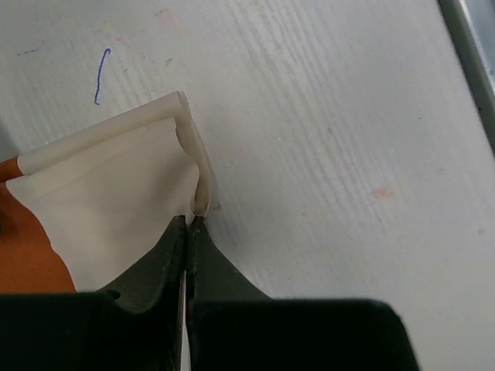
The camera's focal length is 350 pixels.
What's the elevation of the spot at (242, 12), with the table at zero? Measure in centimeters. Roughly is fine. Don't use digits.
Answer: Zero centimetres.
